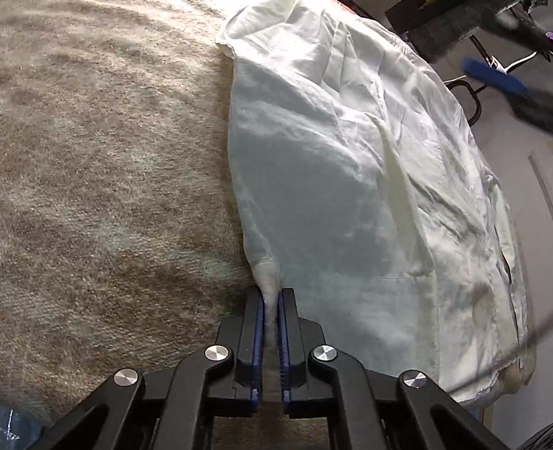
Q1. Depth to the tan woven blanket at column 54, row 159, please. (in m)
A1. approximately 0.098 m

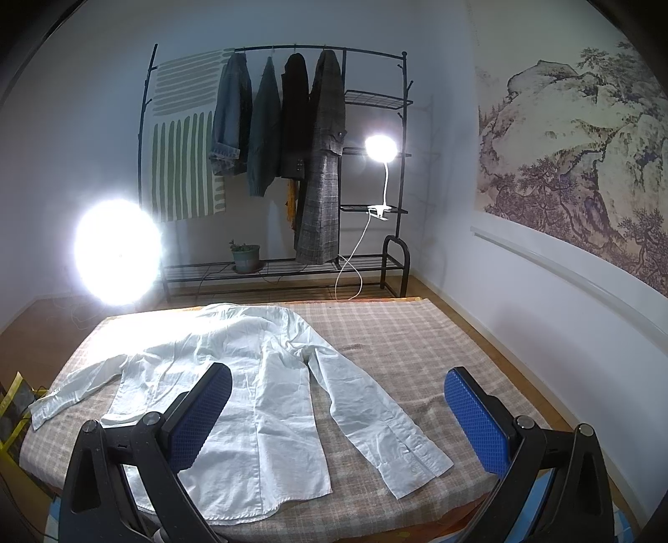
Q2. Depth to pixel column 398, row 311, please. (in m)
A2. approximately 0.791 m

